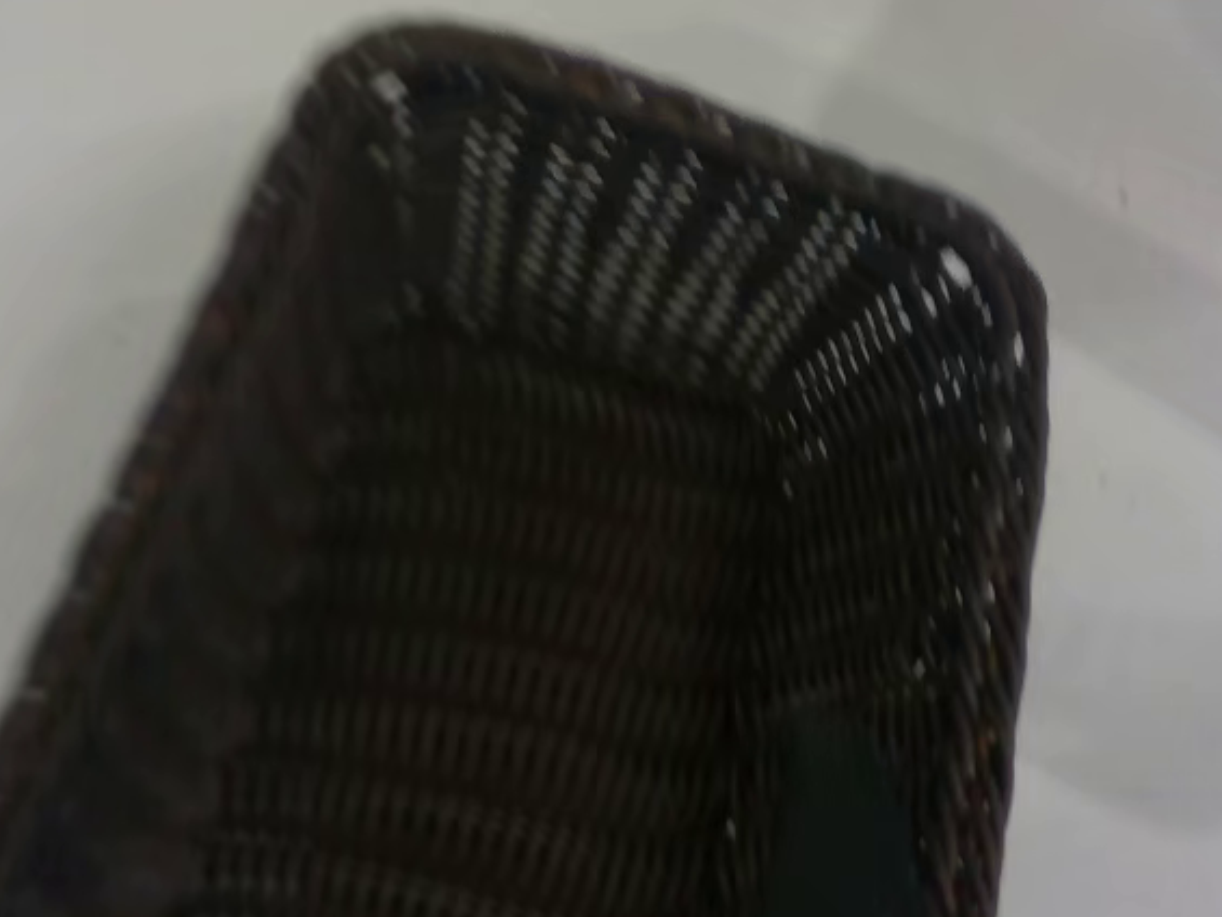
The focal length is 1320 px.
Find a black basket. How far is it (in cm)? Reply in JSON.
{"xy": [511, 628], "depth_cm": 38.7}
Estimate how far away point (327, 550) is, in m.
0.384
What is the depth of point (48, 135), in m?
0.440
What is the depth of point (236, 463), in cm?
32.4
